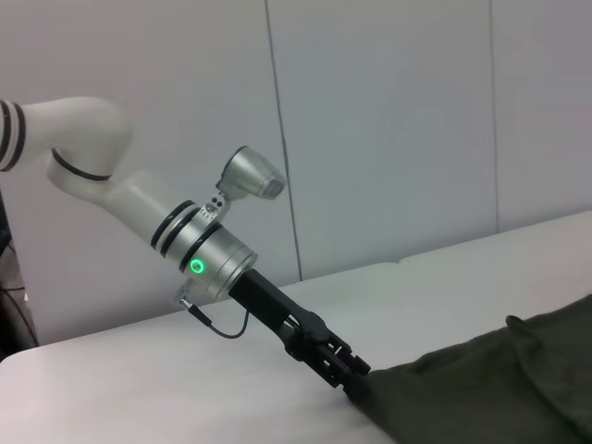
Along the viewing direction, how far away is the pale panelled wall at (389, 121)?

Approx. 89.7 cm

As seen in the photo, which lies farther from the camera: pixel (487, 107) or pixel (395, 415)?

Pixel (487, 107)

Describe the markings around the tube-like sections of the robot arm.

Dark bands or rings

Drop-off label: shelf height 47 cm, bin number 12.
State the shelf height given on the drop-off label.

The shelf height on the label is 47 cm.

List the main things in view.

A white and silver robot arm with a black gripper, a dark cloth, a white table and a pale panelled wall are in view.

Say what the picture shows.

A robot arm reaches down with its black gripper to the edge of a dark cloth on a white table, in front of a pale panelled wall.

